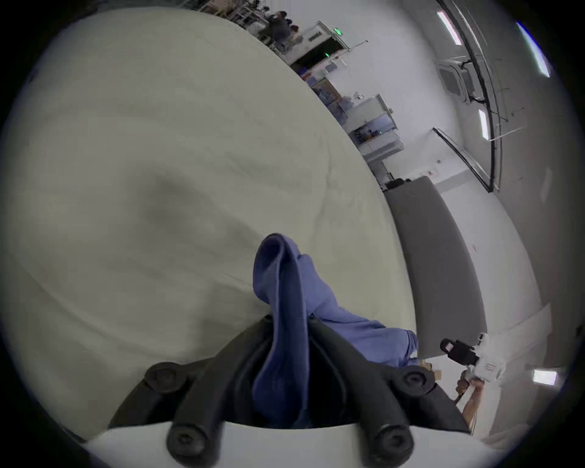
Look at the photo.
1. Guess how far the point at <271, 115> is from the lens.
It's roughly 268 millimetres from the lens.
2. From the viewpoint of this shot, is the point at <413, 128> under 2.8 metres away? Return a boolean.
false
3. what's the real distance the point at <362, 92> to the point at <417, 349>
Around 7484 millimetres.
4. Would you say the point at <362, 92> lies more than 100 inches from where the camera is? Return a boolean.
true
